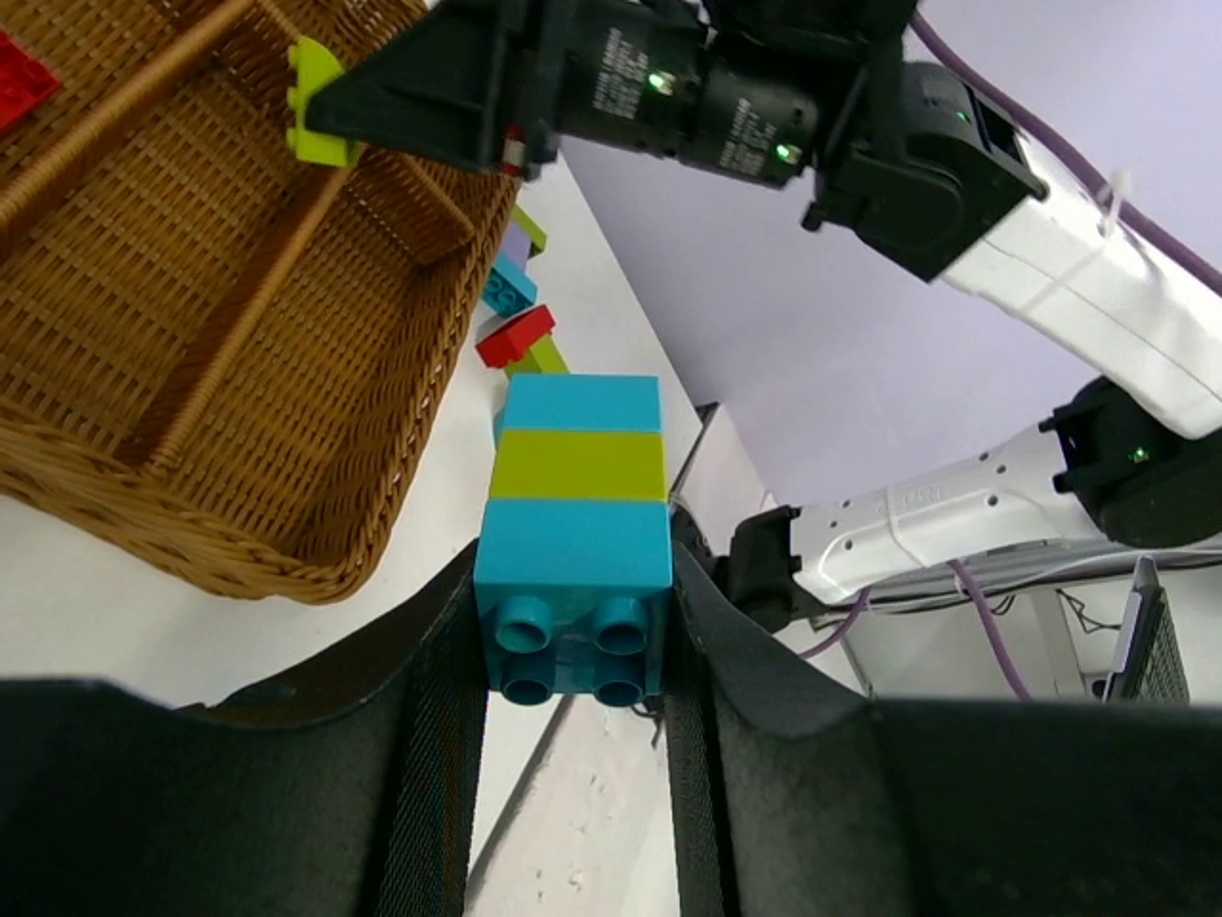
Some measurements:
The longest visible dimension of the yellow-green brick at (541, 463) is 30 millimetres.
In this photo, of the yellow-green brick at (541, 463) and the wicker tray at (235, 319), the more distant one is the wicker tray.
